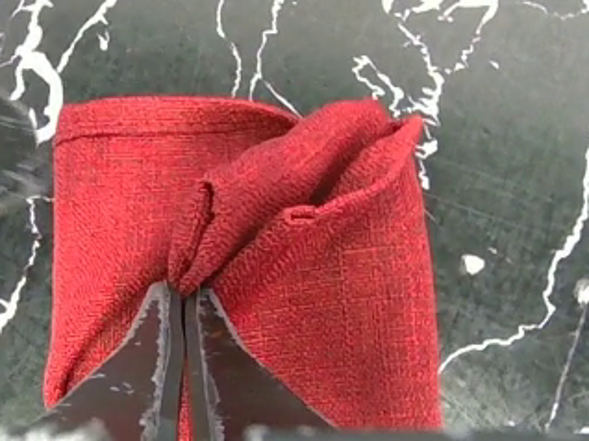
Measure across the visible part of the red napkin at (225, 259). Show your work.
Actual span ≈ 9.1 cm
Edge pixels: (55, 254), (431, 267)
Span in the image = sqrt((431 - 55)^2 + (267 - 254)^2) = 376 px
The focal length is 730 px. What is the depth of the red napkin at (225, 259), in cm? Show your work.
Depth = focal length * actual span / span in the image = 730 * 9.1 / 376 = 17.7 cm
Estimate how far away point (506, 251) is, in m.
0.18
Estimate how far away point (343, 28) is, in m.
0.20
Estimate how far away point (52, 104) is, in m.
0.21
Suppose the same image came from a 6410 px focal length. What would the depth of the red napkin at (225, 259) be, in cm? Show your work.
Depth = focal length * actual span / span in the image = 6410 * 9.1 / 376 = 155.1 cm
